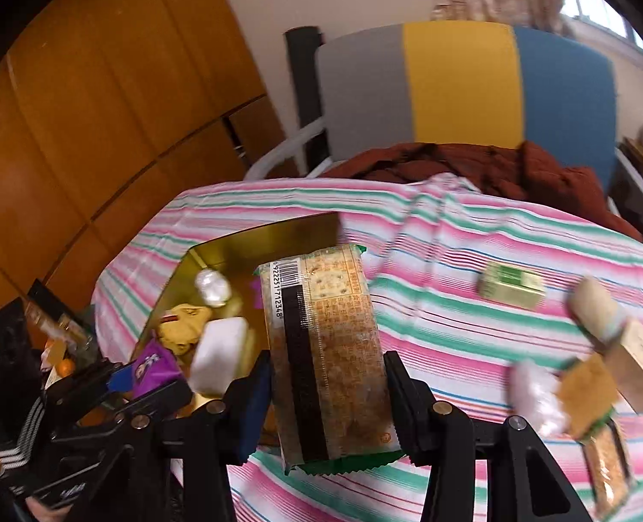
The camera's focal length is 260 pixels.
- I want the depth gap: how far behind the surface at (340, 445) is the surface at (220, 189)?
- 62.9 centimetres
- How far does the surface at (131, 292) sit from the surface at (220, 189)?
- 38.0 centimetres
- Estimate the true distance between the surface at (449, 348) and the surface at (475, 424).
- 17.6 centimetres
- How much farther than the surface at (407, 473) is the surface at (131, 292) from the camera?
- 35.1 centimetres
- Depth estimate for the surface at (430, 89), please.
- 68.0 centimetres
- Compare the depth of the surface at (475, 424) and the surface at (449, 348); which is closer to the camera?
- the surface at (475, 424)
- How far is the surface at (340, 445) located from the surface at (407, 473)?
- 13.0 centimetres
